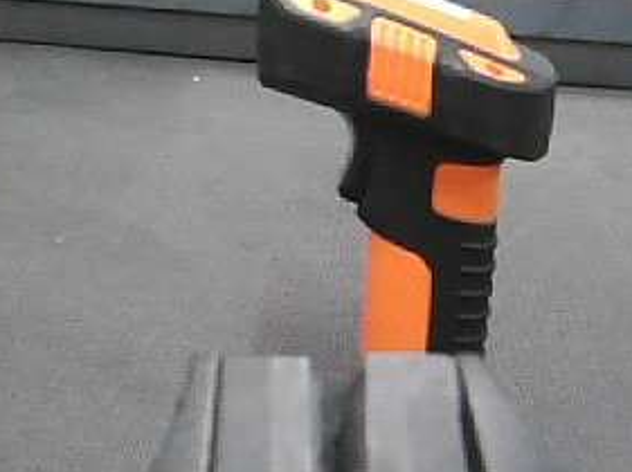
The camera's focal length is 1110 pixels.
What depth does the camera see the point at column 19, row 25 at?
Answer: 0.945 m.
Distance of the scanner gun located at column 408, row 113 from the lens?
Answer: 0.319 m.
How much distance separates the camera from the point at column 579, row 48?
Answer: 0.906 m.
